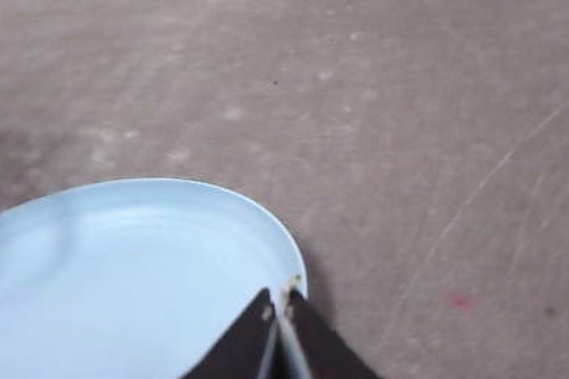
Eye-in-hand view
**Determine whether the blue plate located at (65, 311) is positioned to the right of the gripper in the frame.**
No

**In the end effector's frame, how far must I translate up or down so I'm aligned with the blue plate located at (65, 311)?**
Down 4.0 inches

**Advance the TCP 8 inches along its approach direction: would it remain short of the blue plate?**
No

